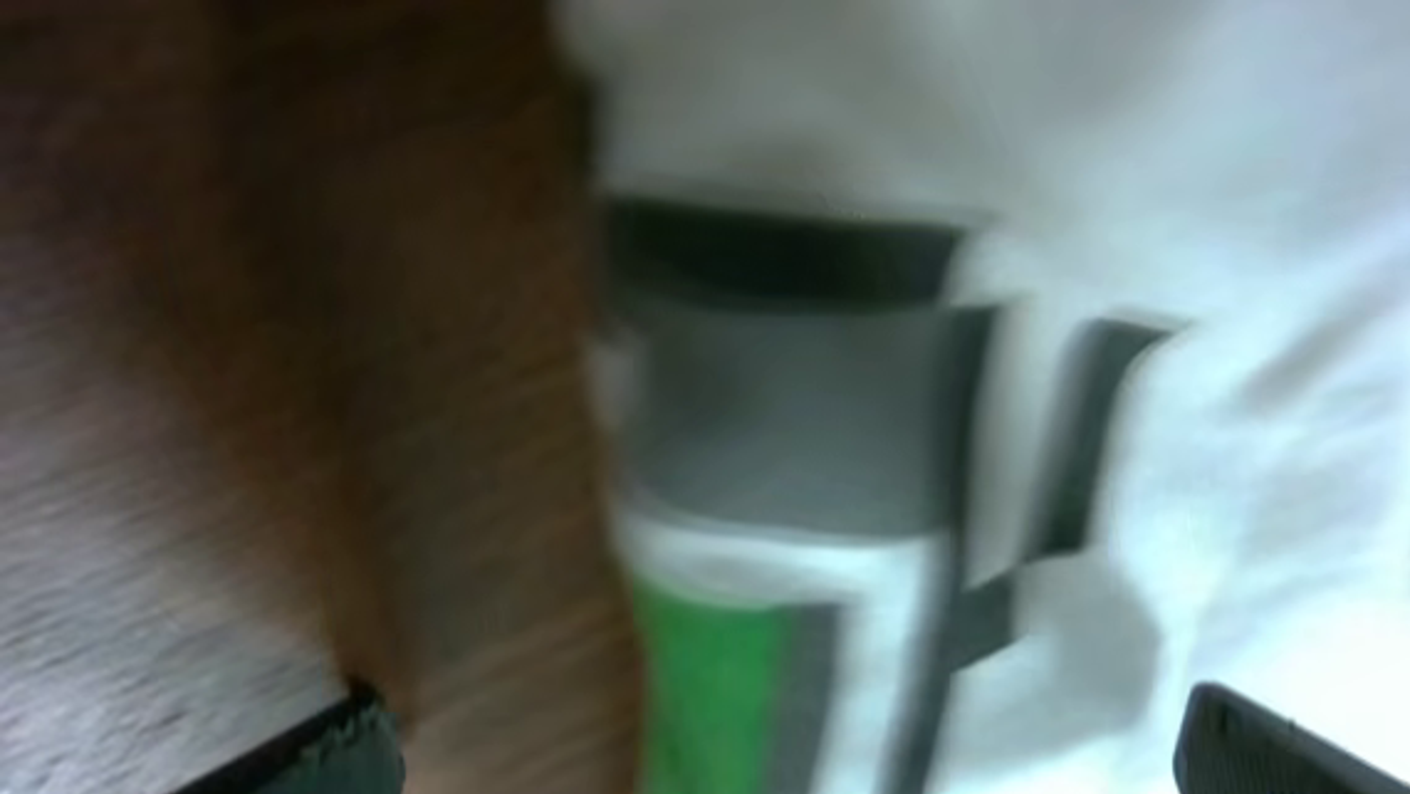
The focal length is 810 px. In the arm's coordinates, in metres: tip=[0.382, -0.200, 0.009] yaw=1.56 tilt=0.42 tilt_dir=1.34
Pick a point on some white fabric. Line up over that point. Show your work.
White fabric: at (1272, 174)
Where the gripper would land: (734, 631)
Gap right in the image ≈ 0.081 m
Gap up in the image ≈ 0.054 m
Image right, in the arm's axes = (cos(yaw), sin(yaw)) = (cos(1.56), sin(1.56)) = (0.011, 1.000)
Image up, in the arm's axes = (-sin(yaw), cos(yaw)) = (-1.000, 0.011)
Move = gap right * image right + gap up * image up = 0.081 * (0.011, 1.000) + 0.054 * (-1.000, 0.011) = (-0.053, 0.082) m
New position = tip + move = (0.382, -0.200) + (-0.053, 0.082) = (0.329, -0.118) m
Length of the move = sqrt((-0.053)^2 + 0.082^2) = 0.098 m
Already lined up (within 0.02 m)? 0.098 >= 0.02, so no
